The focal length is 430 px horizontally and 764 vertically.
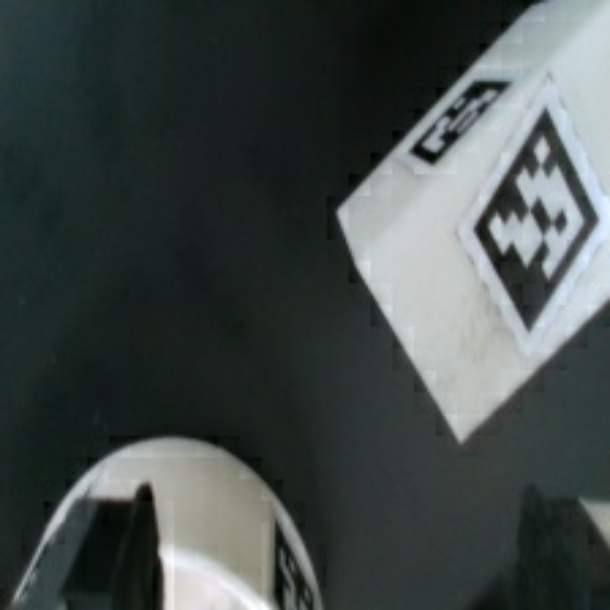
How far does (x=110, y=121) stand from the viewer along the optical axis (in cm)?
11.7

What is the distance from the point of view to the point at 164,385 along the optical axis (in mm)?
130

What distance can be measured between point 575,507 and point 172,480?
0.096 metres

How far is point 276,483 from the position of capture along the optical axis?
137mm

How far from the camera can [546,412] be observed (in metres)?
0.139

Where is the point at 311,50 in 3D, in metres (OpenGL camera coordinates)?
(0.001, 0.038, -0.117)

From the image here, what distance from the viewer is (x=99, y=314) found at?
0.125m

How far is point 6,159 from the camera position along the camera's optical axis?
11.7cm

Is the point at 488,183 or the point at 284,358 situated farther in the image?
the point at 284,358

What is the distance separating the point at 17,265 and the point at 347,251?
94mm

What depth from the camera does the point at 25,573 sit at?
137 millimetres

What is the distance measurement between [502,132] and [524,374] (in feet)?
0.102

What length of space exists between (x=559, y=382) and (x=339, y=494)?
7.3 centimetres

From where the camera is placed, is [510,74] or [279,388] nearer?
[510,74]

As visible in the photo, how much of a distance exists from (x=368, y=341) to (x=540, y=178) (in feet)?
0.183

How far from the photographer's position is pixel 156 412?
0.131 meters

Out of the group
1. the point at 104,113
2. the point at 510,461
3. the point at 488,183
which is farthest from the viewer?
the point at 510,461

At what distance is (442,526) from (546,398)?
40mm

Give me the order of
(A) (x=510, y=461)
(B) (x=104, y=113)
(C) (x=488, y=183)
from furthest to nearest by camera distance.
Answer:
(A) (x=510, y=461), (B) (x=104, y=113), (C) (x=488, y=183)

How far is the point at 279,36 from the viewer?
11.6 cm

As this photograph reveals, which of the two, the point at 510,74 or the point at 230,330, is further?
the point at 230,330

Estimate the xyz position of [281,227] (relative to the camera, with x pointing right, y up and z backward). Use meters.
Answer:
(-0.008, 0.012, -0.124)

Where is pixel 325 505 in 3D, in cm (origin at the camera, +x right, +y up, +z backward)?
(0.5, -3.8, -14.0)
